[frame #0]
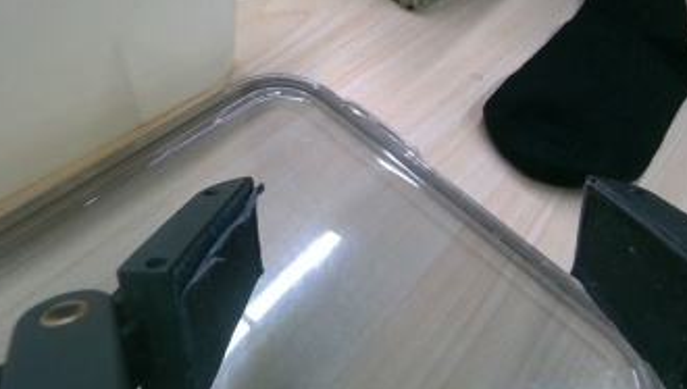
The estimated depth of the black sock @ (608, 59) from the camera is 24.3cm.
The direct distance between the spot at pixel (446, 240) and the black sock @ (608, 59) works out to 16.2cm.
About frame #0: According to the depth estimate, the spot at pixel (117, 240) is 15.4cm from the camera.
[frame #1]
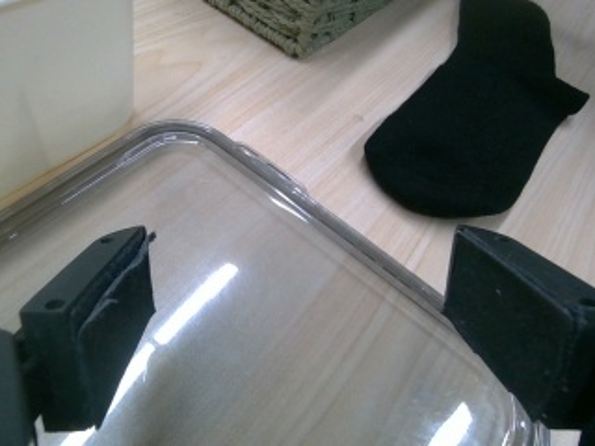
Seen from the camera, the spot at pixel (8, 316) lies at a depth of 12.6cm.
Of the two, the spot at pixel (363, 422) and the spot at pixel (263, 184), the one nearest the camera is the spot at pixel (363, 422).
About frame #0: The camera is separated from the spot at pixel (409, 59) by 22.5cm.
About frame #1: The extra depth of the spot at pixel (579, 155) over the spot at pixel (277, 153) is 6.2cm.
